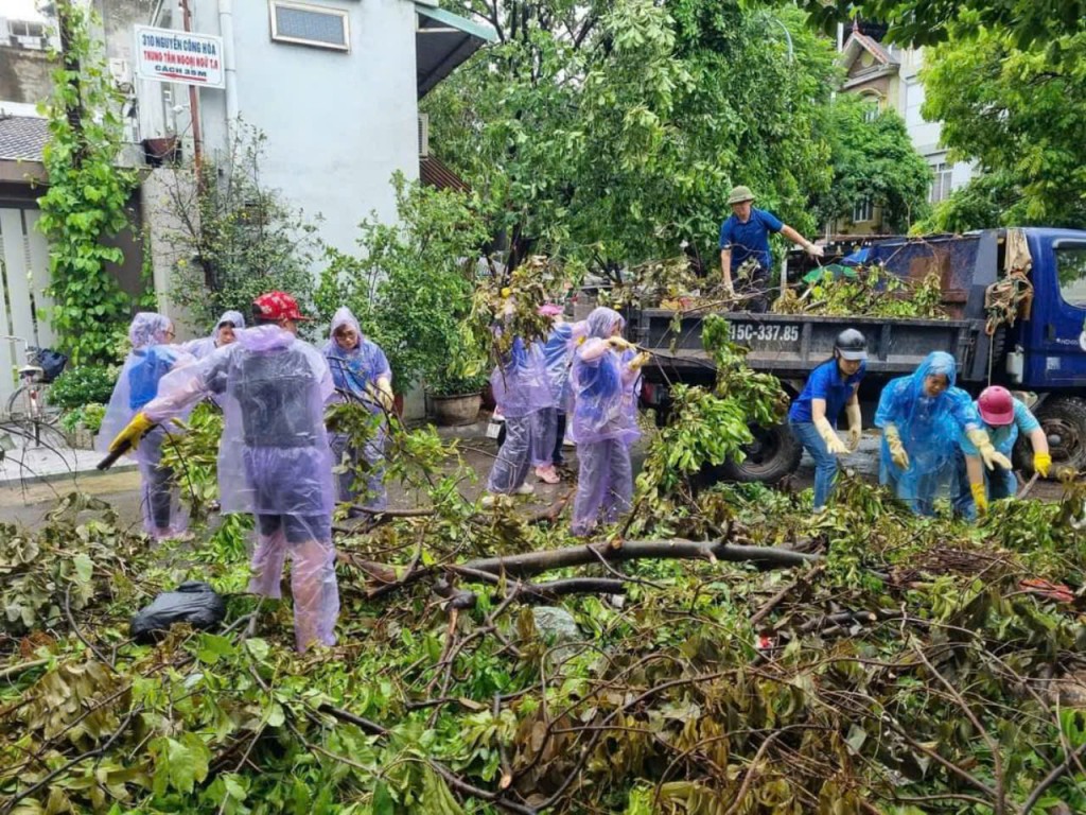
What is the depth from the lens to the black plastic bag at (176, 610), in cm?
351.6
